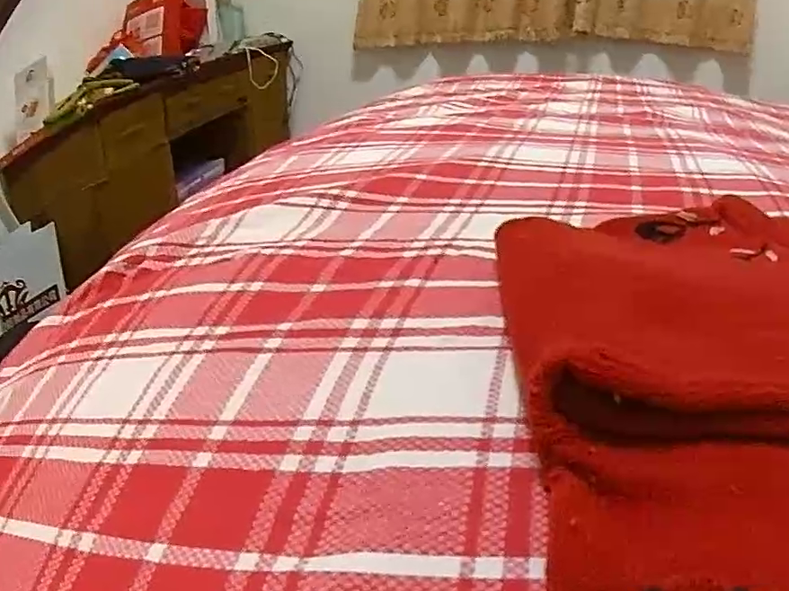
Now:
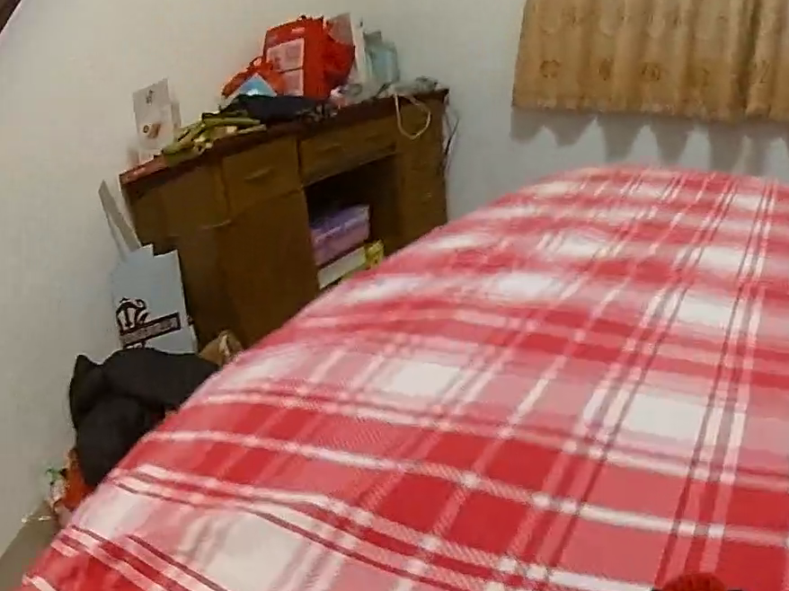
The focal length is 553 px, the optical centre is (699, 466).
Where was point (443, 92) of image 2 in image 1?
[288, 44]
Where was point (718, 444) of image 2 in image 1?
[577, 159]
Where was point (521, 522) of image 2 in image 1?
[461, 184]
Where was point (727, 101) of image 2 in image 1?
[554, 24]
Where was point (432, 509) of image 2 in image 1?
[400, 186]
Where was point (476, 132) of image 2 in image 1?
[318, 79]
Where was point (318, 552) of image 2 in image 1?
[325, 208]
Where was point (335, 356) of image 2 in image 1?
[295, 158]
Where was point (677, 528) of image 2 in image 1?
[558, 180]
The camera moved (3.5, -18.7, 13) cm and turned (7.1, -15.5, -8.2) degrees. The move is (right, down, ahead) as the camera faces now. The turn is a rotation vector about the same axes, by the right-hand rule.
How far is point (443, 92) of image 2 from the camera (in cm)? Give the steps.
Match in image 1: (288, 44)
Lens distortion: too large to triangulate
Estimated depth: about 162.6 cm
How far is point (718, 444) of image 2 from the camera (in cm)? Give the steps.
Match in image 1: (577, 159)
Lens distortion: too large to triangulate
Estimated depth: about 29.1 cm
